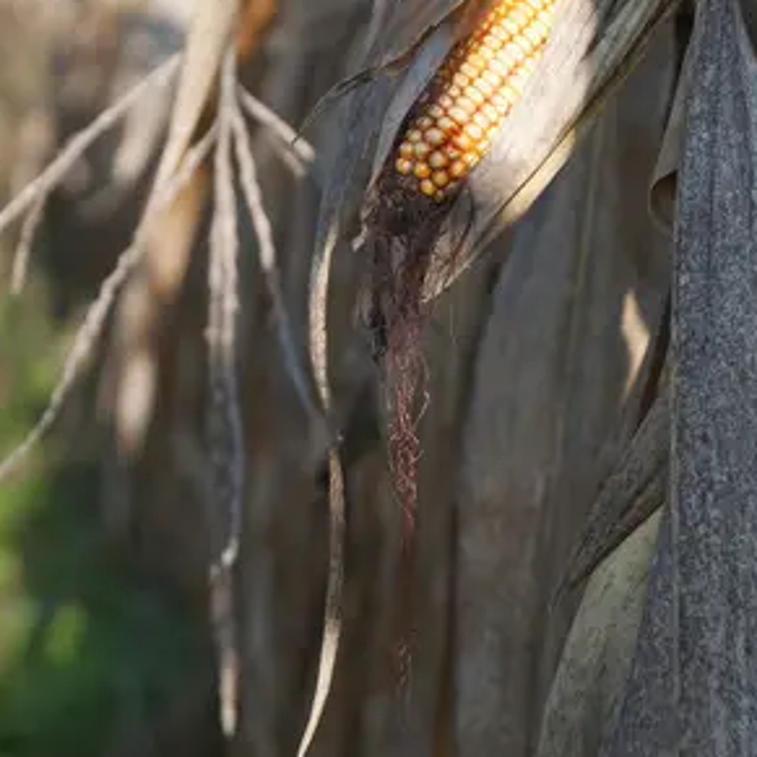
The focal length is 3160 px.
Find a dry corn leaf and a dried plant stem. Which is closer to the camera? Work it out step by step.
Dry corn leaf: at (714, 531), depth ≈ 116.6 cm
Dried plant stem: at (225, 417), depth ≈ 158.2 cm
Comparison: 116.6 < 158.2
Answer: dry corn leaf
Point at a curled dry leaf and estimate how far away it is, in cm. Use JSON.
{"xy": [578, 740], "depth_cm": 127.2}
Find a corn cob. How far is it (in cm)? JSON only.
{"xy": [487, 74], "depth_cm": 120.6}
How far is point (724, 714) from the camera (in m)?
1.152
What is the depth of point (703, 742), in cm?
115.1
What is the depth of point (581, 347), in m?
1.615
